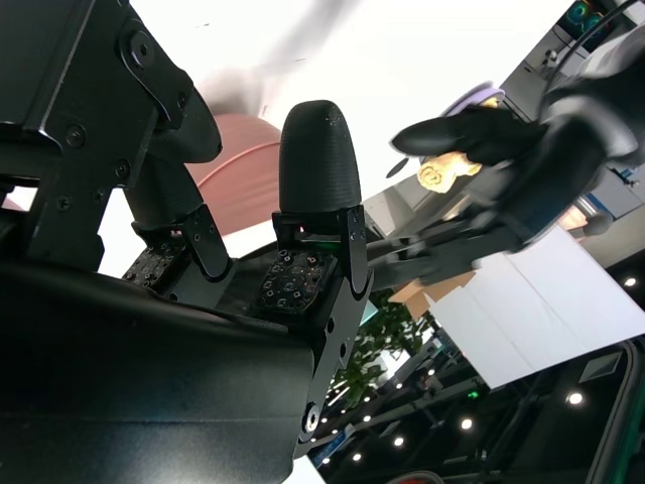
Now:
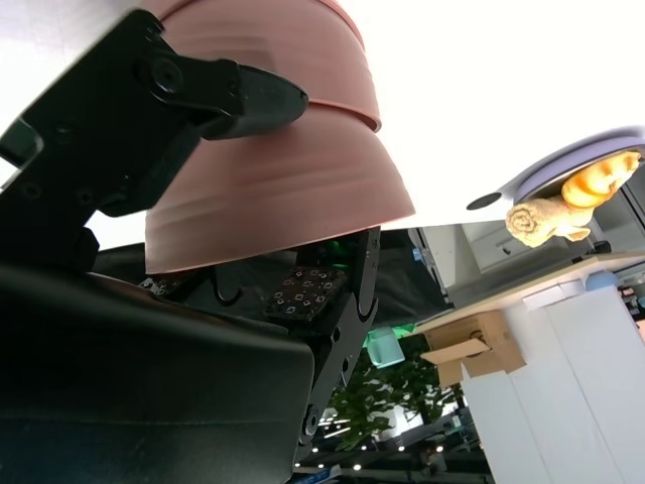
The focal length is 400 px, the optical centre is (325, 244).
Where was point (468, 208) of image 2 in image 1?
[387, 177]
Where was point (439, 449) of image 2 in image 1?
[431, 372]
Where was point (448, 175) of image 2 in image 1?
[366, 163]
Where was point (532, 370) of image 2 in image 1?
[482, 275]
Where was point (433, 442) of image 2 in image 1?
[424, 368]
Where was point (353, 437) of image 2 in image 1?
[354, 393]
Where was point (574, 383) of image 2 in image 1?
[516, 274]
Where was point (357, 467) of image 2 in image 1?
[367, 418]
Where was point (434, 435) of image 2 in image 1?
[423, 362]
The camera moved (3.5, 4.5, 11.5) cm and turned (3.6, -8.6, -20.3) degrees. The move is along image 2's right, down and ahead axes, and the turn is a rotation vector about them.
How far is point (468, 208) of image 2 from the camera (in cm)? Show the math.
In image 1: (387, 177)
Lens distortion: small
Without the rotation = (387, 177) rotated by (-3.6, 8.6, 20.3) degrees = (464, 237)
Shift in y = 237 − 208 = 29 px
Pixels from centre = 237 − 244 = -7 px
Depth = (focal length × move down − pixels from centre × move ahead) ÷ shift = (400 × 4.5 − (-7) × 11.5) ÷ 29 = (1800 − (-80.5)) ÷ 29 = 1880.5 ÷ 29 = 64.8 cm
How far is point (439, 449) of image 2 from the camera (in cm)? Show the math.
In image 1: (431, 372)
Lens distortion: small
Without the rotation = (431, 372) rotated by (-3.6, 8.6, 20.3) degrees = (440, 448)
Shift in x = 440 − 439 = 1 px, too small to triangulate
Estimated depth ≈ 422.2 cm
